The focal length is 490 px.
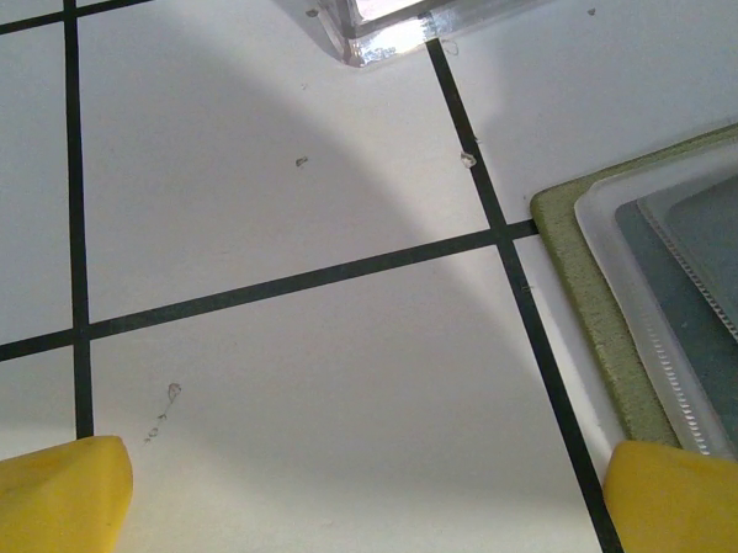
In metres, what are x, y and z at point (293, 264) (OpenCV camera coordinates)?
(-0.017, -0.003, 0.113)

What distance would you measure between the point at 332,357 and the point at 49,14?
0.136 metres

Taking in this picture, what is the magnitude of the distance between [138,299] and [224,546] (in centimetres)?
5.7

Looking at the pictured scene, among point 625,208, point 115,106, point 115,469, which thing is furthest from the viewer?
point 115,106

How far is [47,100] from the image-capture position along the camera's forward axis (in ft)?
0.439

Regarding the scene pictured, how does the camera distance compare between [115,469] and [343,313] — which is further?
[343,313]

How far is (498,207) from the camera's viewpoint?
115 mm

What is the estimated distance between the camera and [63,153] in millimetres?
127

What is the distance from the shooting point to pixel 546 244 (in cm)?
11.0

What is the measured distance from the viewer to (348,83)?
0.130 m

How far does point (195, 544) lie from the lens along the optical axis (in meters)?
0.094

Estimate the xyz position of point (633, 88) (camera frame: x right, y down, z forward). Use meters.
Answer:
(0.067, -0.048, 0.124)

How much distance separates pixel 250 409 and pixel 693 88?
0.133 m

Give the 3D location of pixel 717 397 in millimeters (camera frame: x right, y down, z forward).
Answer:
(65, 23, 91)

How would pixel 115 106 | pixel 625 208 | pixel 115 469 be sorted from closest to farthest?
pixel 115 469
pixel 625 208
pixel 115 106

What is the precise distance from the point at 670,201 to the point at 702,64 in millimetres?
47

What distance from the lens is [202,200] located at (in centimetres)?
12.0

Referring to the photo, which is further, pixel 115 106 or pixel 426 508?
pixel 115 106

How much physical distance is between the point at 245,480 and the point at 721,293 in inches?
4.04

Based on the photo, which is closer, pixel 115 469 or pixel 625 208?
pixel 115 469

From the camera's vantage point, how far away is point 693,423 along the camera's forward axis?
9.1 cm

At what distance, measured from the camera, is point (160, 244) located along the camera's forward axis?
117mm

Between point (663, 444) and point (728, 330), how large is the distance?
0.083 ft
